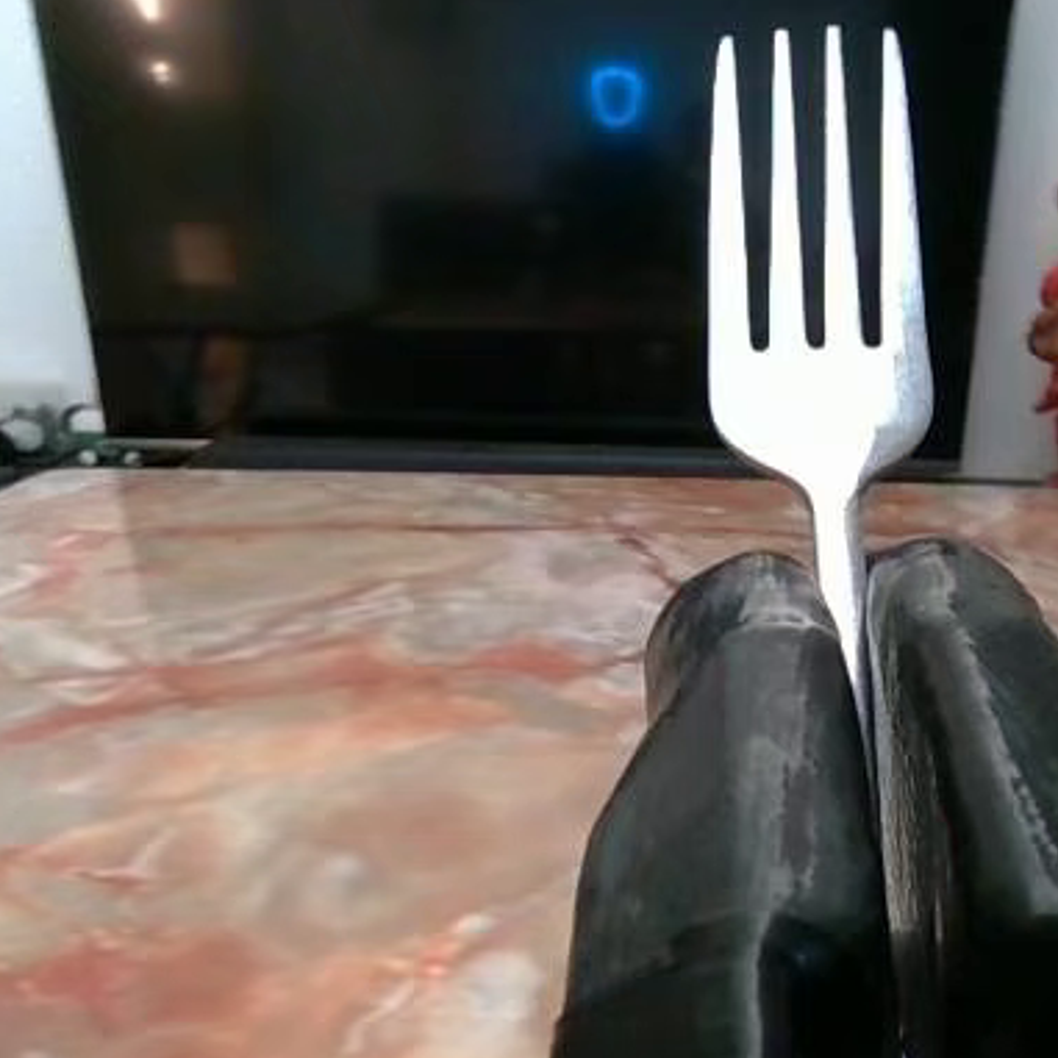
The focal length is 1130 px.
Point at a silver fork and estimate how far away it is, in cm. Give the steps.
Pixel: (826, 415)
Endpoints: (709, 392), (928, 374)
Apparent size = √((928 − 709)² + (392 − 374)²) = 220 px
True size ≈ 2.2 cm
Distance from the camera = focal length × true size ÷ apparent size = 1130 × 2.2 ÷ 220 = 11.3 cm
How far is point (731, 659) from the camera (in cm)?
8.0
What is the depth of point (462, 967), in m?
0.354
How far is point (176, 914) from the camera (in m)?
0.376
